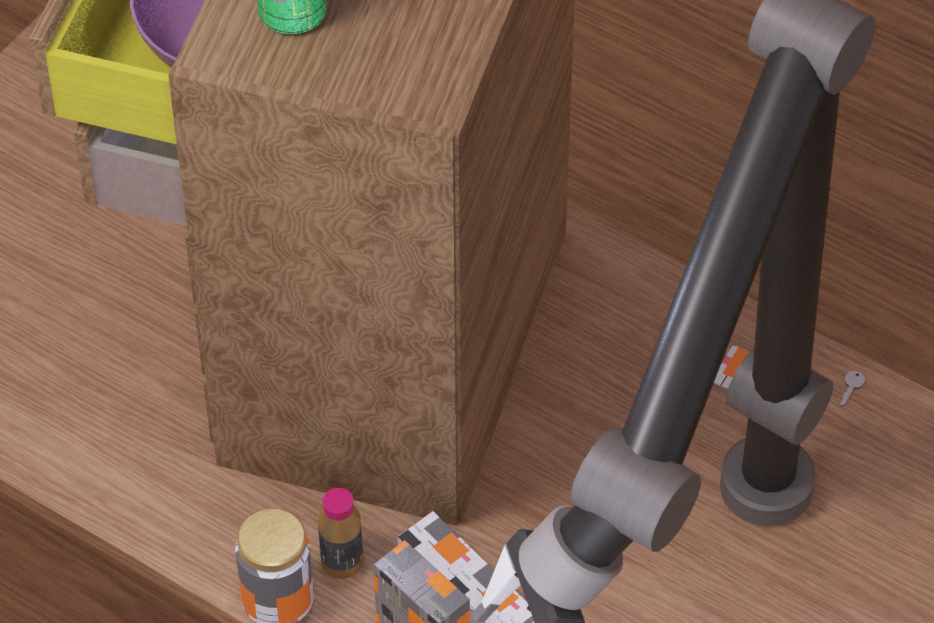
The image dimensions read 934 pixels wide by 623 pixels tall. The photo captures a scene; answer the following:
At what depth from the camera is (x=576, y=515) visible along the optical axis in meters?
2.414

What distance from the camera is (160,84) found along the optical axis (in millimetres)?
2624

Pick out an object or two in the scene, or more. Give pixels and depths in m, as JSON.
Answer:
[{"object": "bottle", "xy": [340, 535], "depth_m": 2.911}, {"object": "key", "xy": [852, 384], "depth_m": 3.112}]

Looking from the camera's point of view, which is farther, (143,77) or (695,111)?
(695,111)

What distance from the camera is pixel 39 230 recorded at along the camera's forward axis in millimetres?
3244

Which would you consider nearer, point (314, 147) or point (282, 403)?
point (314, 147)

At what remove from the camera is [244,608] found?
2.938 metres

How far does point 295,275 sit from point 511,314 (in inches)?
13.01

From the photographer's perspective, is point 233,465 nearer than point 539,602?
No

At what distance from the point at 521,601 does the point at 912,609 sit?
15.40 inches

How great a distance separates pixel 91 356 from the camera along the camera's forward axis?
314.1 cm

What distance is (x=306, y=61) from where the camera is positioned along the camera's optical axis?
8.486ft

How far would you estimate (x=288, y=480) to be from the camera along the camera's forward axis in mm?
3038

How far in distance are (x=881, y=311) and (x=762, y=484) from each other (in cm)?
130.2

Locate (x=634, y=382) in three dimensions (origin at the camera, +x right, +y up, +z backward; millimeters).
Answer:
(176, -75, -3119)

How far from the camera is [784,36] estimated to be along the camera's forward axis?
242.8cm

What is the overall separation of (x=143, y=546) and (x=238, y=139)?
55.5 cm

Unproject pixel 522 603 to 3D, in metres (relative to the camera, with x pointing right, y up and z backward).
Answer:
(0.054, -0.286, -2.909)
